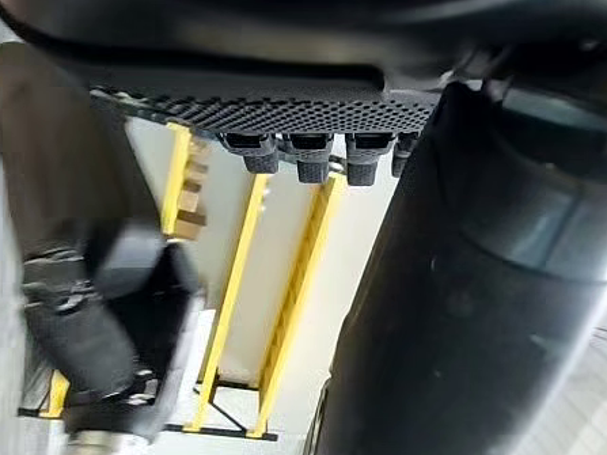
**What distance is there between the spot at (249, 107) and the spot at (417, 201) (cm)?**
4.1

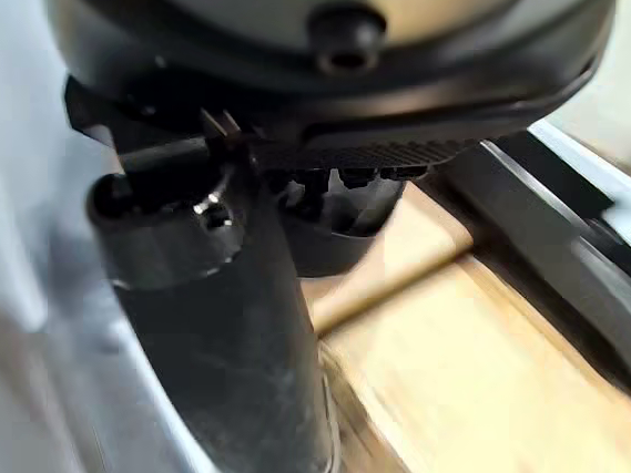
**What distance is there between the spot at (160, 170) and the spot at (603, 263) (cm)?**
22.4

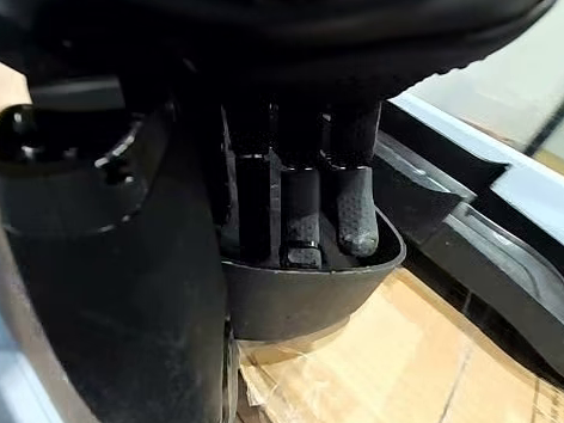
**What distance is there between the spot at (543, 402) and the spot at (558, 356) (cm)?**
2.5

